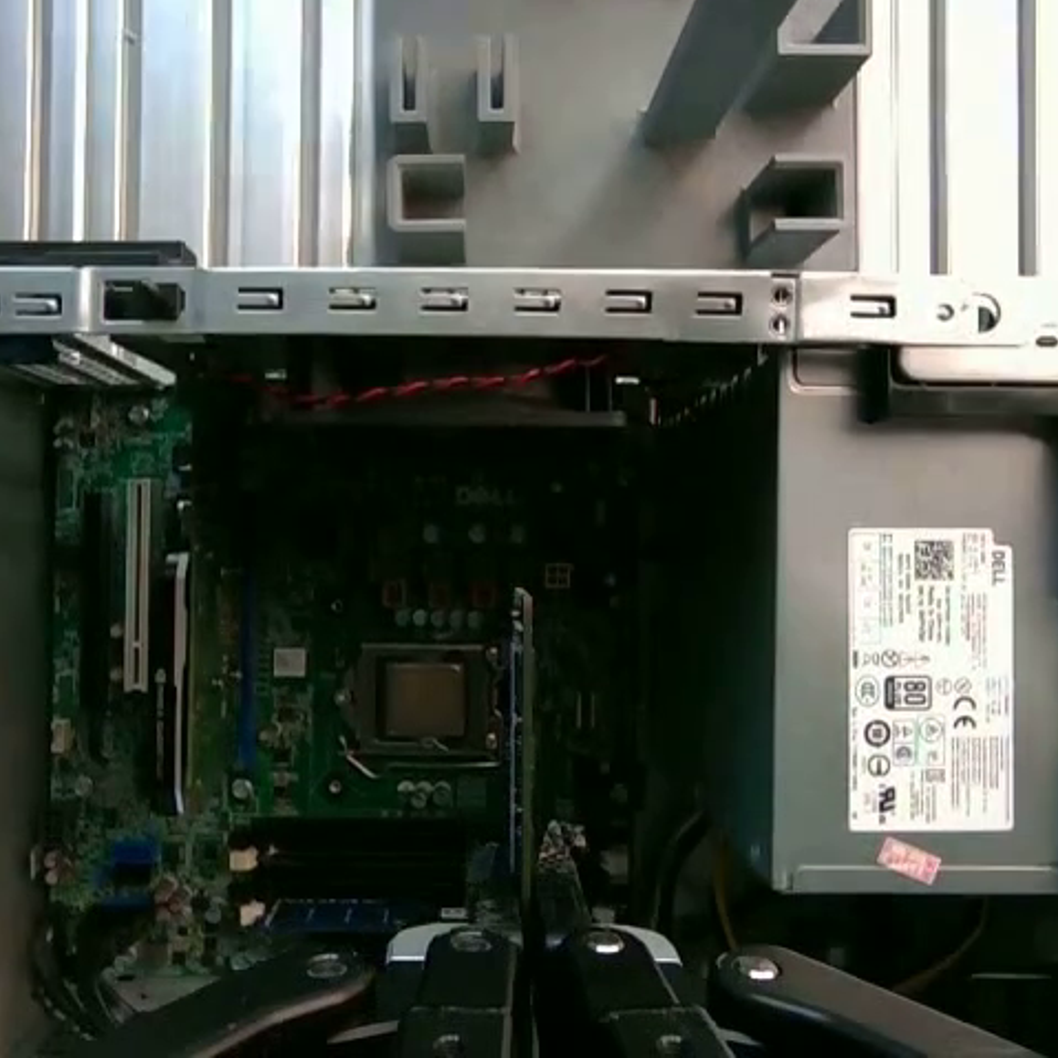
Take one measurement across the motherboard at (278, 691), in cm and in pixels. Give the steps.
Real size ~ 23.8 cm
Edge pixels: (53, 681), (627, 707)
Apparent size = sqrt((627 - 53)**2 + (707 - 681)**2) = 575 px
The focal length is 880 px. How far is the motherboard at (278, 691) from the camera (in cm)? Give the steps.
Depth = focal length * real size / apparent size = 880 * 23.8 / 575 = 36.4 cm
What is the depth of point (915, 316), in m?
0.21
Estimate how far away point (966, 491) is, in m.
0.22
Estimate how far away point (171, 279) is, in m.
0.21
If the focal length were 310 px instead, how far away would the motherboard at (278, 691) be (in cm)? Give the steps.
Depth = focal length * real size / apparent size = 310 * 23.8 / 575 = 12.8 cm
